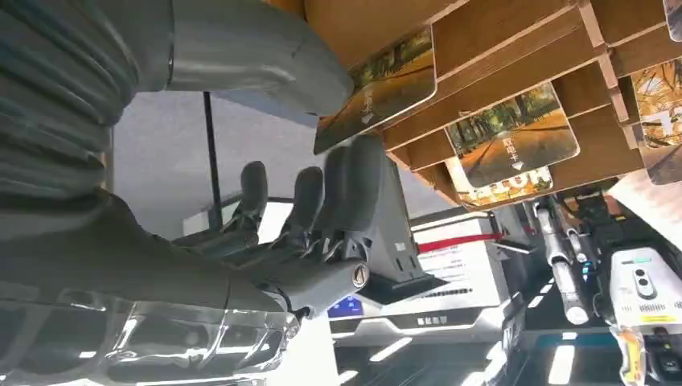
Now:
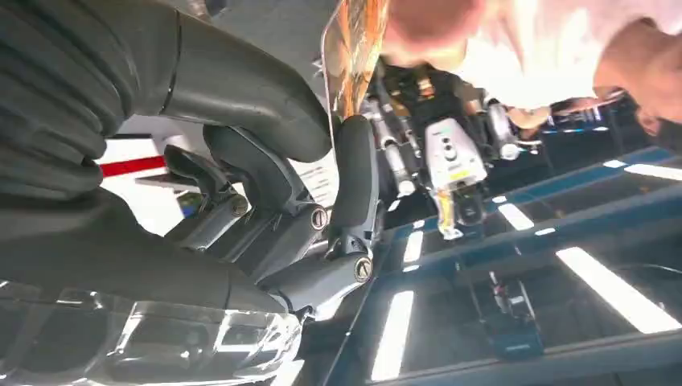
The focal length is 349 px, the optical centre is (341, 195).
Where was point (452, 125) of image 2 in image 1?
[652, 256]
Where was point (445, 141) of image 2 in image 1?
[640, 273]
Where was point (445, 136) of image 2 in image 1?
[640, 267]
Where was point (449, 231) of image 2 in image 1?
[637, 384]
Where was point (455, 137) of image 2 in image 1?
[656, 271]
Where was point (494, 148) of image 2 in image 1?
out of view
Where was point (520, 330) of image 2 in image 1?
out of view
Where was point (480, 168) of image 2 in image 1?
out of view
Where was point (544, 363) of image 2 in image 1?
out of view
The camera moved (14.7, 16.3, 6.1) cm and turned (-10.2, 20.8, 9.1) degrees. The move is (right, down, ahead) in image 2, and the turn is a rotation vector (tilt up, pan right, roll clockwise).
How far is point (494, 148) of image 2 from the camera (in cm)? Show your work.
In image 1: out of view, so can't triangulate
Estimated depth ~ 193.6 cm
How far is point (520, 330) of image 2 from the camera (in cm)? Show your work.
In image 1: out of view, so can't triangulate
Estimated depth ~ 192.5 cm
